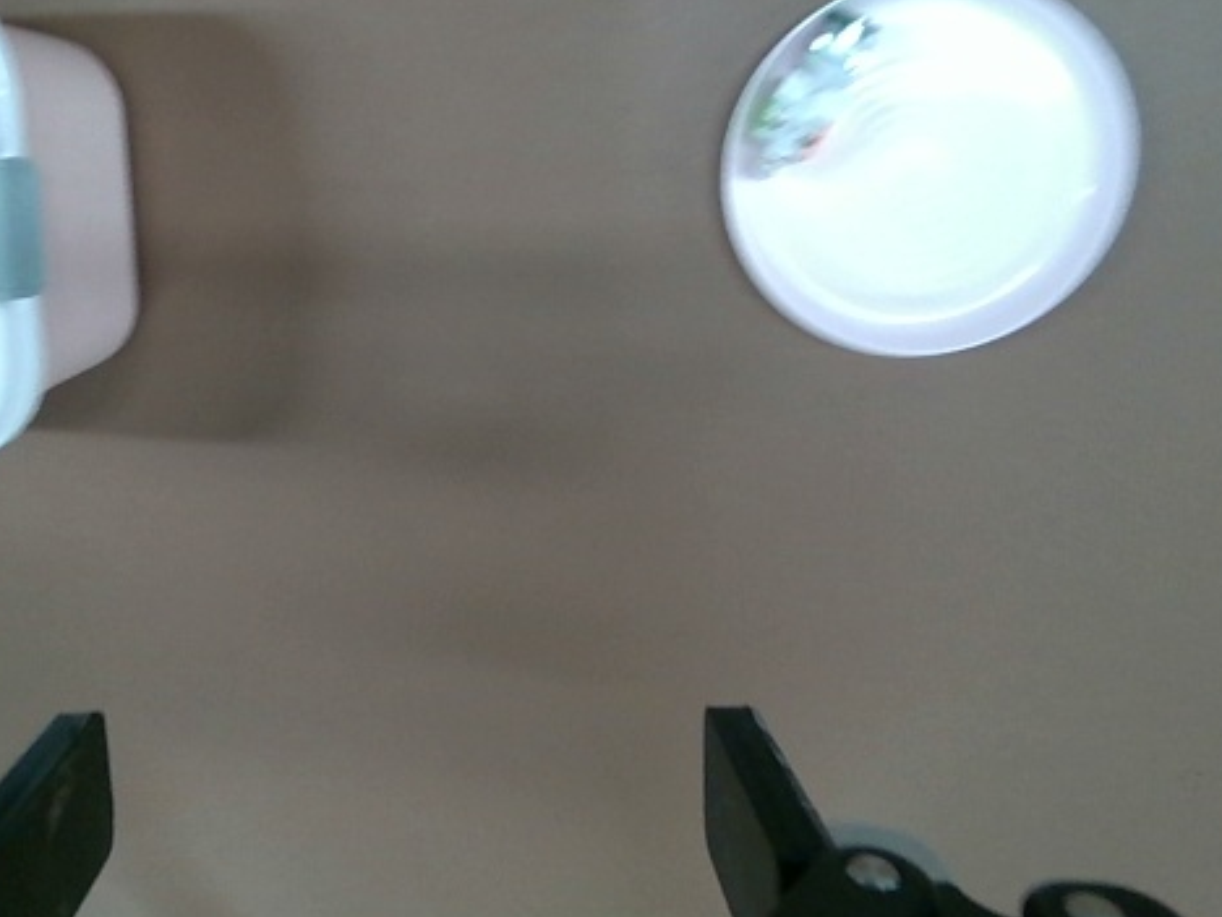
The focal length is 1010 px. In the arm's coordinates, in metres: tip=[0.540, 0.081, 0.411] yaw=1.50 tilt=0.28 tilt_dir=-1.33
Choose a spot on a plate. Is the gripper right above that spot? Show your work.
Plate: at (933, 142)
Spot straight below the gripper: (646, 324)
Gap right in the image ≈ 0.140 m
Gap up in the image ≈ 0.097 m
Image right, in the arm's axes = (cos(yaw), sin(yaw)) = (cos(1.50), sin(1.50)) = (0.071, 0.997)
Image up, in the arm's axes = (-sin(yaw), cos(yaw)) = (-0.997, 0.071)
Move = gap right × image right + gap up × image up = 0.140 × (0.071, 0.997) + 0.097 × (-0.997, 0.071) = (-0.087, 0.146) m
New position = tip + move = (0.540, 0.081) + (-0.087, 0.146) = (0.453, 0.227) m
Length of the move = √((-0.087)² + 0.146²) = 0.170 m
Lined up (within 0.02 m)? 0.170 ≥ 0.02, so no
